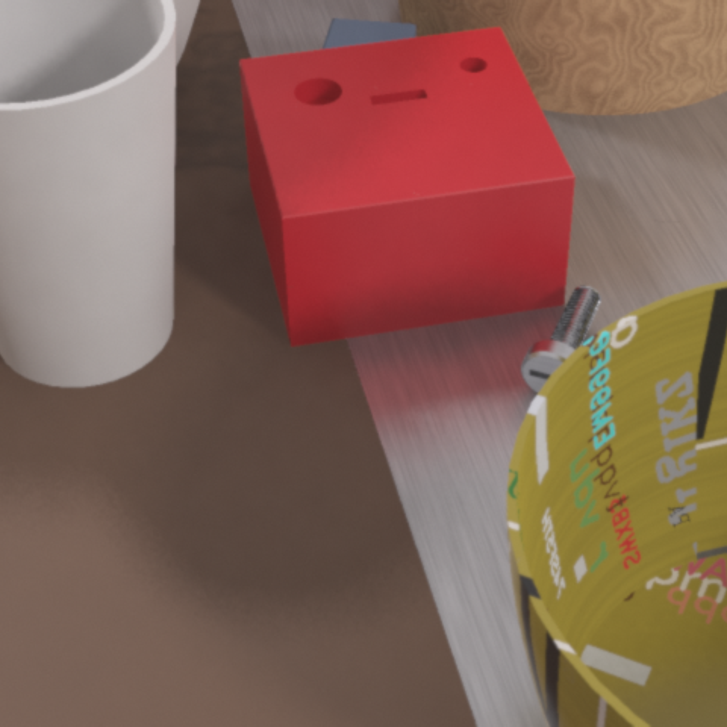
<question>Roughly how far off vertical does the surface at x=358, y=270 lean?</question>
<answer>0°</answer>
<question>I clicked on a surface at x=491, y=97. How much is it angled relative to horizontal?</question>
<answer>0°</answer>
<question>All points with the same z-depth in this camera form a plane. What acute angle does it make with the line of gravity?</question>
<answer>43°</answer>
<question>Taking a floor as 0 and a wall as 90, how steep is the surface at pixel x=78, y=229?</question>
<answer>84°</answer>
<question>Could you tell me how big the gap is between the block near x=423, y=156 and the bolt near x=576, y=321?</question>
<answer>0.2 inches</answer>
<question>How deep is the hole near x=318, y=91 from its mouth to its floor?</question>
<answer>0.3 inches</answer>
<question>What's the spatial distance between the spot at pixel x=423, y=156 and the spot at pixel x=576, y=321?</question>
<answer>2.8 inches</answer>
